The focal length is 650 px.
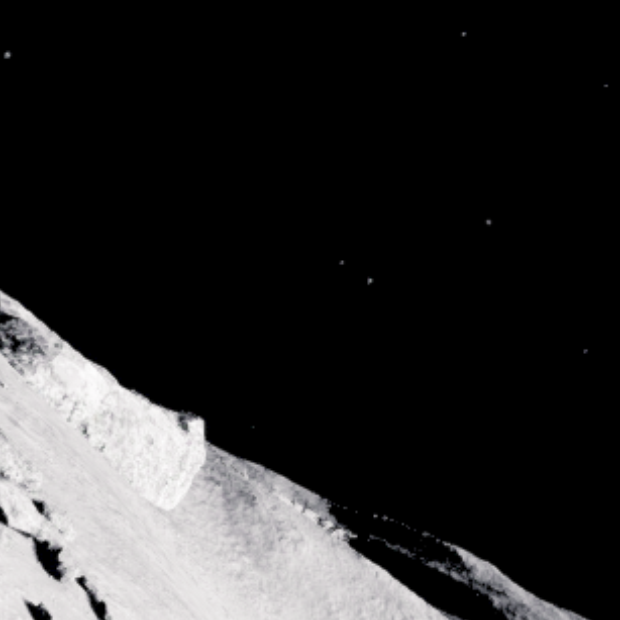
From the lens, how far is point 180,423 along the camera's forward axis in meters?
49.1

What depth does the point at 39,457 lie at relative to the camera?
18.2 meters

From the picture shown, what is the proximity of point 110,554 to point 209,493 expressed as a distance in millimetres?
49515

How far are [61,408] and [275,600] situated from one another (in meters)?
26.6

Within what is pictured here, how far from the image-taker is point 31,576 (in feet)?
30.8

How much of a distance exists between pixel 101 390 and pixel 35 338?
559 centimetres

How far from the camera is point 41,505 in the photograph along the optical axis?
1256cm

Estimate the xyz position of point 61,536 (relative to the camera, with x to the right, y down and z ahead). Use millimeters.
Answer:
(-5167, 4711, 12347)

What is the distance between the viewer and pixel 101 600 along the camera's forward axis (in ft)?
36.9

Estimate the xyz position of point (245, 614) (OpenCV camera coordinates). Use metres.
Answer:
(-4.69, 22.04, 43.44)

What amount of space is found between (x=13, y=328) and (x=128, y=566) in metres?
25.5

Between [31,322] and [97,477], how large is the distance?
47.5 feet

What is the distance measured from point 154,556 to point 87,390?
1783 cm

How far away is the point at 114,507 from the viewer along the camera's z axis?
977 inches

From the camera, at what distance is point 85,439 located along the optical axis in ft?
131

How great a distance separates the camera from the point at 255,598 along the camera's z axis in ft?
159

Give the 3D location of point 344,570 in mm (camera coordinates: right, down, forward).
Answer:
(3782, 30387, 71821)

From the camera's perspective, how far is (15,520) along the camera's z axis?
10.2m
